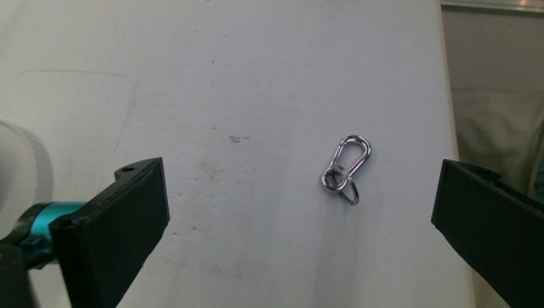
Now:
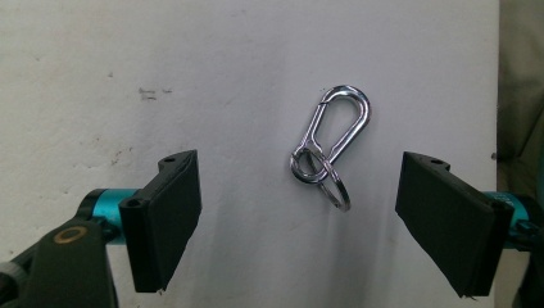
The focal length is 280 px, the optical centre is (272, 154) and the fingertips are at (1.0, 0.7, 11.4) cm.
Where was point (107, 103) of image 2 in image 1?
[210, 143]
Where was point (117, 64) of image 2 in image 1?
[218, 122]
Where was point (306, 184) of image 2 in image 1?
[332, 192]
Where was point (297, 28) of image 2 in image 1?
[325, 105]
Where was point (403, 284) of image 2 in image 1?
[401, 263]
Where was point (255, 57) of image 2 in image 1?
[300, 119]
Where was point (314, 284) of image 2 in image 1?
[339, 260]
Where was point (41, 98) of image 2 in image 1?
[172, 140]
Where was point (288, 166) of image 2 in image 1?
[320, 182]
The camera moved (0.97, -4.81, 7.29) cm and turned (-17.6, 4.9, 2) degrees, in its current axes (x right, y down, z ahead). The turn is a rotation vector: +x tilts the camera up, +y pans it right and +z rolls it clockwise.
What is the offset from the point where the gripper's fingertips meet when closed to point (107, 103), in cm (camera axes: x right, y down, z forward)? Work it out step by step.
In image 1: (210, 143)
Lens distortion: small
Without the rotation = (210, 143) rotated by (17.6, -4.9, -2) degrees = (177, 54)
Parallax in x = 177 − 107 = 70 px
Pixels from centre = 177 − 272 = -95 px
Depth = (focal length × move right − pixels from centre × move ahead) / parallax = (280 × 0.97 − (-95) × 7.29) / 70 = (271.6 − (-692.55)) / 70 = 964.15 / 70 = 13.8 cm
Right of the camera = (x − centre x) × depth / focal length = (107 − 272) × 13.8 / 280 = -8.1 cm
Down from the camera = (y − centre y) × depth / focal length = (103 − 154) × 13.8 / 280 = -2.5 cm
From the fingertips = (right, down, depth) − fingertips = (-8.1, -2.5, 13.8) − (1.0, 0.7, 11.4) = (-9.1, -3.2, 2.4) cm
Would closing now pinch that exact spot? no
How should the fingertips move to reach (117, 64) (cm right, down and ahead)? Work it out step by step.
In image 1: (218, 122)
Lens distortion: small
Without the rotation = (218, 122) rotated by (17.6, -4.9, -2) degrees = (184, 29)
Parallax in x = 184 − 117 = 67 px
Pixels from centre = 184 − 272 = -88 px
Depth = (focal length × move right − pixels from centre × move ahead) / parallax = (280 × 0.97 − (-88) × 7.29) / 67 = (271.6 − (-641.52)) / 67 = 913.12 / 67 = 13.6 cm
Right of the camera = (x − centre x) × depth / focal length = (117 − 272) × 13.6 / 280 = -7.5 cm
Down from the camera = (y − centre y) × depth / focal length = (64 − 154) × 13.6 / 280 = -4.4 cm
From the fingertips = (right, down, depth) − fingertips = (-7.5, -4.4, 13.6) − (1.0, 0.7, 11.4) = (-8.5, -5.1, 2.2) cm
Would closing now pinch that exact spot? no
